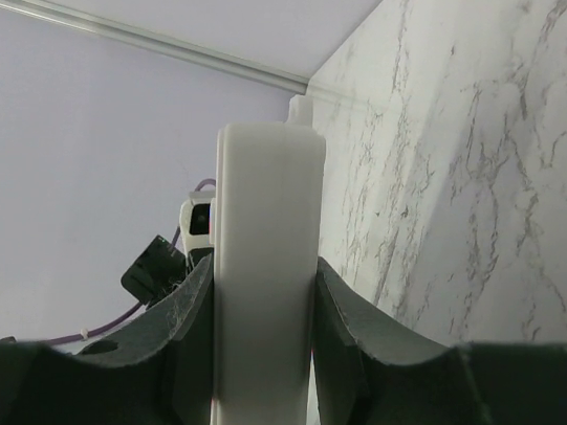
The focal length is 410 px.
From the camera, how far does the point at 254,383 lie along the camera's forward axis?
0.389 ft

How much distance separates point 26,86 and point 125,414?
888 millimetres

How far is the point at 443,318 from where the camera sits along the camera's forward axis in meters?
0.154

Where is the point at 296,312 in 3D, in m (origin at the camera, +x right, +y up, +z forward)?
(0.004, -0.028, 0.117)

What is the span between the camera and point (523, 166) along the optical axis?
13.3 centimetres

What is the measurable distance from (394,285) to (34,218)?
81.2 centimetres

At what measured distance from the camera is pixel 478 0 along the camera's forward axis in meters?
0.192

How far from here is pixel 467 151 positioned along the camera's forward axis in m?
0.167

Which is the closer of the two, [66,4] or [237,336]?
[237,336]

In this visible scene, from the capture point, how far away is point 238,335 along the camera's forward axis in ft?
0.382

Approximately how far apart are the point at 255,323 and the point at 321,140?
55mm

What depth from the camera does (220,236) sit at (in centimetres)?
11.4

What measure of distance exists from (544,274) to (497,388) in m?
0.097

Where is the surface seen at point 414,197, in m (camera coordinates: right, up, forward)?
(0.065, 0.008, 0.205)

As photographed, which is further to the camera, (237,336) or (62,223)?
(62,223)

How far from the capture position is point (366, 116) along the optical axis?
1.075 ft

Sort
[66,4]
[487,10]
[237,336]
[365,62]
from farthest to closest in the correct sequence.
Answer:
1. [66,4]
2. [365,62]
3. [487,10]
4. [237,336]

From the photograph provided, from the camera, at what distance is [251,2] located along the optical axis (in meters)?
0.464

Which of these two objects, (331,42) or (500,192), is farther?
(331,42)

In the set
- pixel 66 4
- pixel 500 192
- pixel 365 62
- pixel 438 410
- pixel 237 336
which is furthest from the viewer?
pixel 66 4

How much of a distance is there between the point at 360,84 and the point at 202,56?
0.493 meters

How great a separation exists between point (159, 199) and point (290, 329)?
74.9cm

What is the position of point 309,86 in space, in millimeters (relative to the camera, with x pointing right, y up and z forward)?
(46, 224, 726)
